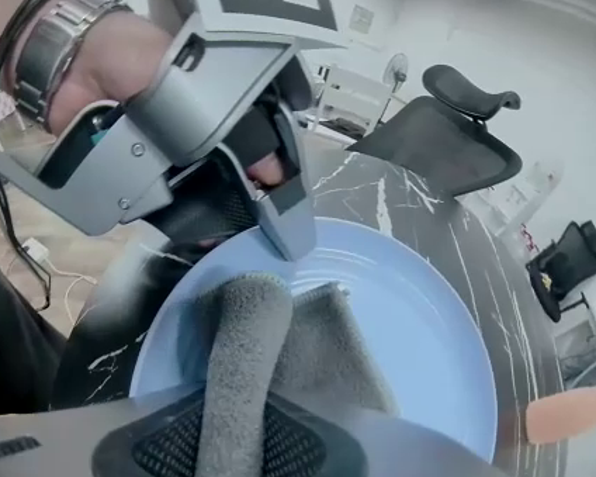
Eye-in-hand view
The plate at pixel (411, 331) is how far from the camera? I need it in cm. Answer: 16.6 centimeters
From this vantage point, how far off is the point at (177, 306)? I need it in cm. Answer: 10.1 centimeters
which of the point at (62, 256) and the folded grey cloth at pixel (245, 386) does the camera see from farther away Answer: the point at (62, 256)
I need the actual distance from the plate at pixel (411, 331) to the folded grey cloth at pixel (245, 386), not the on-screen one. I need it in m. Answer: 0.155 meters
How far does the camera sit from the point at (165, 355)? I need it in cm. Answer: 7.9 centimeters
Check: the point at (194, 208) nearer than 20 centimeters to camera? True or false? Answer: true
